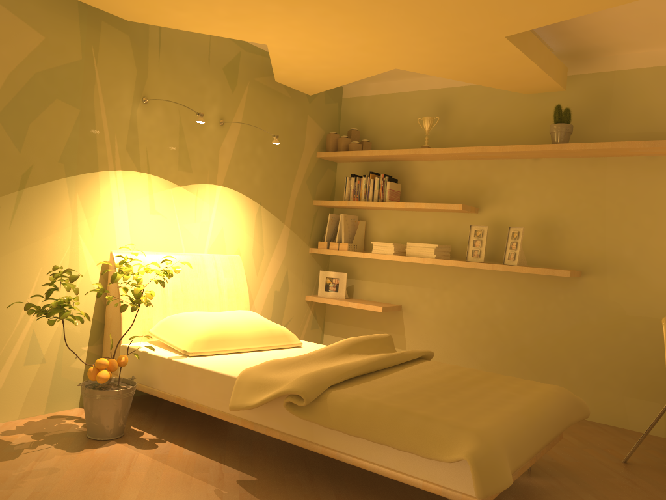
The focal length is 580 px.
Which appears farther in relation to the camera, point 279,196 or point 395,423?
point 279,196

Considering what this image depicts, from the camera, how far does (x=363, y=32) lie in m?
3.04

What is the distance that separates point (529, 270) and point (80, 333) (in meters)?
2.76

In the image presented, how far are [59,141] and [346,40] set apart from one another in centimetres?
163

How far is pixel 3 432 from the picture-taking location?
9.10 ft

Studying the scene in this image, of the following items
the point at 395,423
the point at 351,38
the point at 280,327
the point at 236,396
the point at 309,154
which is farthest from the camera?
the point at 309,154

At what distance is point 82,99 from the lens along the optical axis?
313 centimetres

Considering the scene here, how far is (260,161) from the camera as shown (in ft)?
14.0

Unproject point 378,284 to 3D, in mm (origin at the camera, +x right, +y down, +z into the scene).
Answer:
(379, 282, 4770)

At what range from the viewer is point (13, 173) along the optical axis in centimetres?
287

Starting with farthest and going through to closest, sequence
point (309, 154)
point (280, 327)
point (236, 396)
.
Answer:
point (309, 154) > point (280, 327) > point (236, 396)

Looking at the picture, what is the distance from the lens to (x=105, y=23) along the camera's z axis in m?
3.20

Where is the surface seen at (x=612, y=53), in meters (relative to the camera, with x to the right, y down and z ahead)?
(1.82, -1.28, 3.75)

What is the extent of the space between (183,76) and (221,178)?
710 mm

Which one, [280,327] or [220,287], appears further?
[220,287]

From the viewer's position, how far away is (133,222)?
344 cm

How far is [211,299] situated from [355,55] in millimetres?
1769

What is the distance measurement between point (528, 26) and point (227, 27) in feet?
5.11

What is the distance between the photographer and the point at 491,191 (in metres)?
4.24

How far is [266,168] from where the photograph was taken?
4.33m

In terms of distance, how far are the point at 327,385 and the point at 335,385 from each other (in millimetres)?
131

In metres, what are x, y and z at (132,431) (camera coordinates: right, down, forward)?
(-1.02, 0.92, 2.93)

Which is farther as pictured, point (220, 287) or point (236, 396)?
point (220, 287)
